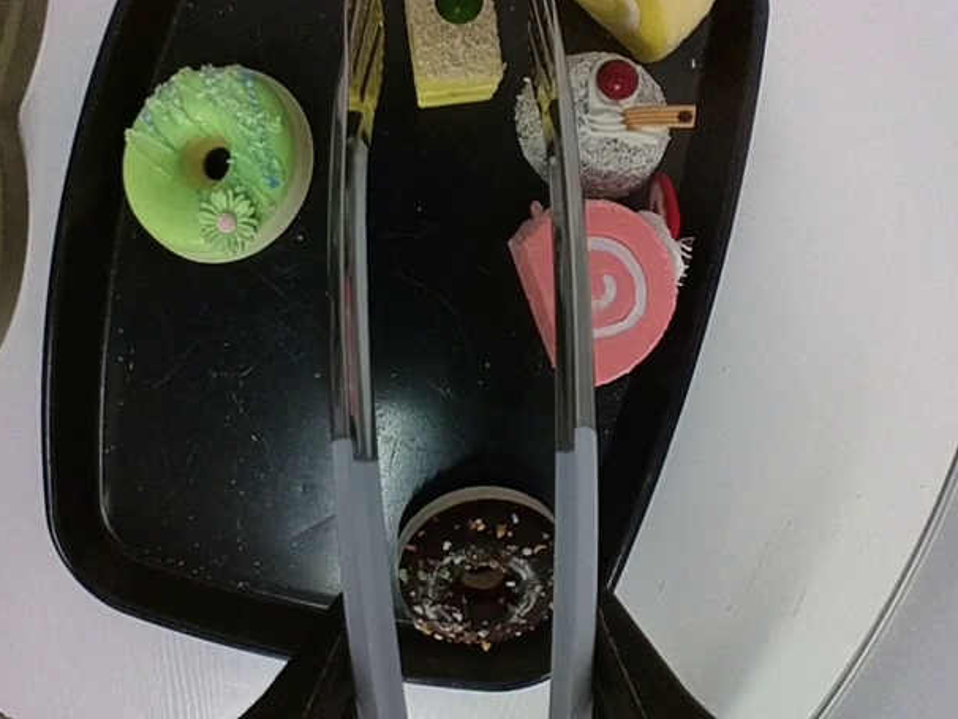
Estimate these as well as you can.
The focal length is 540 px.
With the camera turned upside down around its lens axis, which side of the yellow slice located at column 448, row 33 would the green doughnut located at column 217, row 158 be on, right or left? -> right
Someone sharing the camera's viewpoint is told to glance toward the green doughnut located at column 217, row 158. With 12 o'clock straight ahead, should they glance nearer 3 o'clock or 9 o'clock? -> 9 o'clock
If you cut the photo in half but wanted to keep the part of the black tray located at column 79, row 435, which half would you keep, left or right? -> left
